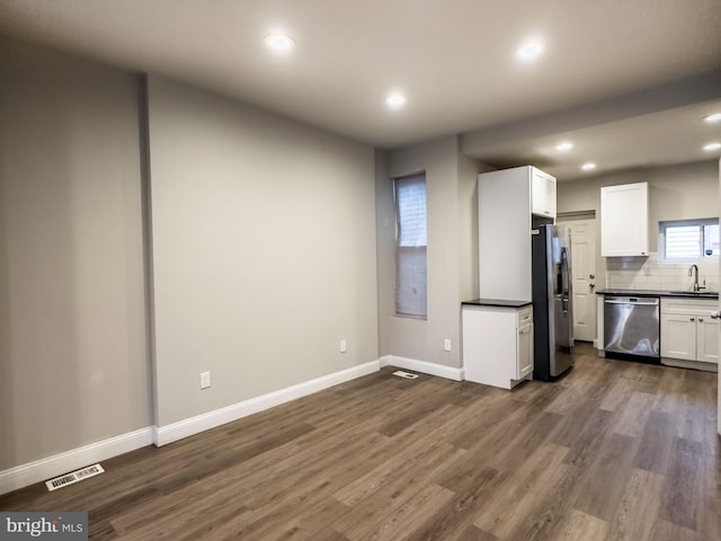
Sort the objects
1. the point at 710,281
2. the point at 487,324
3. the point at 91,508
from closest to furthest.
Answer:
1. the point at 91,508
2. the point at 487,324
3. the point at 710,281

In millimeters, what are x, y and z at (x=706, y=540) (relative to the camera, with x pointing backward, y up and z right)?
(-1757, -1248, 1602)

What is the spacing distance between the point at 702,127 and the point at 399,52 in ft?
10.1

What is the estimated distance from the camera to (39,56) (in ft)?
7.84

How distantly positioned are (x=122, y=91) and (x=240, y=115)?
0.88 meters

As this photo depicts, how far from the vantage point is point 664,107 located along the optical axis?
308 centimetres

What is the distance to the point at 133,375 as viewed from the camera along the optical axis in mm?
2756

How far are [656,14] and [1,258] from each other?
13.3 feet

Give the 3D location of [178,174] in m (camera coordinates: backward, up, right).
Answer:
(-2.89, 0.73, -1.39)

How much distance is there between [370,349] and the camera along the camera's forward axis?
4.60 metres

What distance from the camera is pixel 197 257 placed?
300cm

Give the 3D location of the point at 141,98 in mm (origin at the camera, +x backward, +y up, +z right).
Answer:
(-2805, 1269, -1618)

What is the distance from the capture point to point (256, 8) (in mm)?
2068

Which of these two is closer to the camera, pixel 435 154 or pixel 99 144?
pixel 99 144

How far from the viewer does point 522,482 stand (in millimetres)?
2264

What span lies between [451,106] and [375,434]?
2.90 m

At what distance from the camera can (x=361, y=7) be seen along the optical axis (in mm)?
2086

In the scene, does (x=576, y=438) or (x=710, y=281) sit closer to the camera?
(x=576, y=438)

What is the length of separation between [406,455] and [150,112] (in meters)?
3.04

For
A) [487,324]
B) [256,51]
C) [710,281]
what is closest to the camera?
[256,51]

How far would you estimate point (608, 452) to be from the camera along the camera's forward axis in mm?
2604

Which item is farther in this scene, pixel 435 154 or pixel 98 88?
pixel 435 154

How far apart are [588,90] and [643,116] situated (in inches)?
20.9
